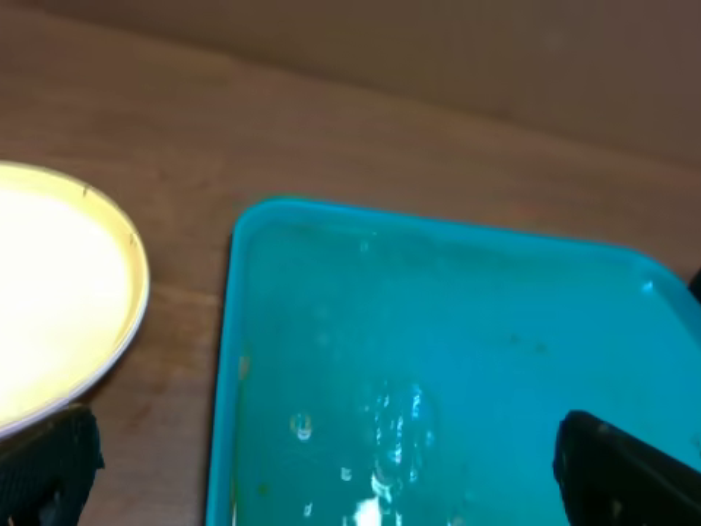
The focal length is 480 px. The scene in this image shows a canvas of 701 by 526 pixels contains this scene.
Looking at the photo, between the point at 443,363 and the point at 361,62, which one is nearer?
the point at 443,363

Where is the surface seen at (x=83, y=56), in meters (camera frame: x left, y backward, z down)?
(0.278, -0.478, -0.216)

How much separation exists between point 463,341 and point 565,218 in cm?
24.9

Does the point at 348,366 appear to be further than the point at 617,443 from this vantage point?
Yes

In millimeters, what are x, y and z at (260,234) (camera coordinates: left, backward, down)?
(69, -359, -22)

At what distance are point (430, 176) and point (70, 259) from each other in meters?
0.34

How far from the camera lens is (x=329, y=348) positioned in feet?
1.00

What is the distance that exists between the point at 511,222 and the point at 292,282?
25.1 centimetres

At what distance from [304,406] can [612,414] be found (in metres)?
0.22

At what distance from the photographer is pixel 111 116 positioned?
420 millimetres

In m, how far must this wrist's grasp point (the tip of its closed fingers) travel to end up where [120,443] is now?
0.18

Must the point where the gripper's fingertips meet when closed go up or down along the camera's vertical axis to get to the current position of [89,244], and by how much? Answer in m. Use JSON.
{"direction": "up", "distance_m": 0.046}

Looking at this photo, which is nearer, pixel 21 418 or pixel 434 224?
pixel 21 418

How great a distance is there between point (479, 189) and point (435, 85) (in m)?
0.19

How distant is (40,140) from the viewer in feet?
1.22

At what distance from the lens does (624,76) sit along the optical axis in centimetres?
61.4

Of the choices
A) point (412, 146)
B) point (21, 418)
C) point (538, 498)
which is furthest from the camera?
point (412, 146)

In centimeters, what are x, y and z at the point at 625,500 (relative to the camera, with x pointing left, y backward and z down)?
(-4.4, -7.7, 3.8)

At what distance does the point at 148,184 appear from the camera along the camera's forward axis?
369mm

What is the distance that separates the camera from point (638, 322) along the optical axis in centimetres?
41.6

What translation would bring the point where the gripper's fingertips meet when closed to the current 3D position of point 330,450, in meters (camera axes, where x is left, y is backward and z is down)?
(0.006, -0.164, 0.069)

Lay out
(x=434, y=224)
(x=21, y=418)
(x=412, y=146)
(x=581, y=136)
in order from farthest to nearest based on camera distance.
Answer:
1. (x=581, y=136)
2. (x=412, y=146)
3. (x=434, y=224)
4. (x=21, y=418)

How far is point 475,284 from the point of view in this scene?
15.35 inches

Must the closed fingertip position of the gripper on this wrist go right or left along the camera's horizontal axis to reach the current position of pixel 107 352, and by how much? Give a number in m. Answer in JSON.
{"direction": "left", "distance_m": 0.124}

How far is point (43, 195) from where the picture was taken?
0.30 m

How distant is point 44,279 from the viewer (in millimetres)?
275

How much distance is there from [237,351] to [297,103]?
34.1 cm
